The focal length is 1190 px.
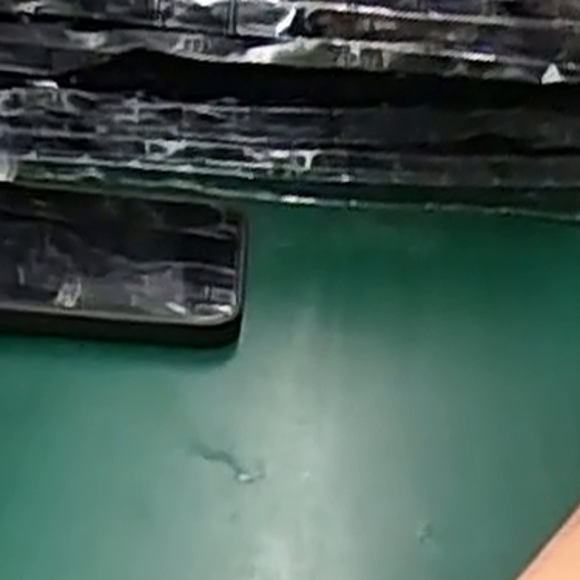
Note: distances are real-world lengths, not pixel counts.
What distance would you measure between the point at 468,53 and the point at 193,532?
0.212 m

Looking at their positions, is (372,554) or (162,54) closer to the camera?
(372,554)

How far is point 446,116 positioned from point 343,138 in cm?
4.0

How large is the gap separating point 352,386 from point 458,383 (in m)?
0.036

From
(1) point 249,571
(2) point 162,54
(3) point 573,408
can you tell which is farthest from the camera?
(2) point 162,54

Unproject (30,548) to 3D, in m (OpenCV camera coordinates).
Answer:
(-0.068, 0.068, 0.310)

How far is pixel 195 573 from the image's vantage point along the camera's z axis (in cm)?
31.1

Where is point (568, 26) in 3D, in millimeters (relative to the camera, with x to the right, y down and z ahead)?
(101, -95, 433)

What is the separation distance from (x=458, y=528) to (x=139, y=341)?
0.122 metres

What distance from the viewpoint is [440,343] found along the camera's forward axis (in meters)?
0.413

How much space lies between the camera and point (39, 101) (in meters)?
0.450

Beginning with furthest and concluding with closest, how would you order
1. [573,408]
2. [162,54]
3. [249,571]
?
[162,54] > [573,408] > [249,571]

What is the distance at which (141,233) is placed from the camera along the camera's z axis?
0.481 m

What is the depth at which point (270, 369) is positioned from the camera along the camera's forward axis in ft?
1.258

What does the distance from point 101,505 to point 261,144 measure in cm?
17.8

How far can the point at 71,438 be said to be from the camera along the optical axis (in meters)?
0.346

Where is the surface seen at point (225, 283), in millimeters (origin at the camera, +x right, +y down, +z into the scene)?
(-27, -3, 498)

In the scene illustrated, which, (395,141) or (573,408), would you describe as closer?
(573,408)

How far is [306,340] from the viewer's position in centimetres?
39.7

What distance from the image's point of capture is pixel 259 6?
17.10 inches

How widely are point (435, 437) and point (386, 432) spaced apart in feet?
0.051

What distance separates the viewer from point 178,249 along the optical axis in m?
0.489
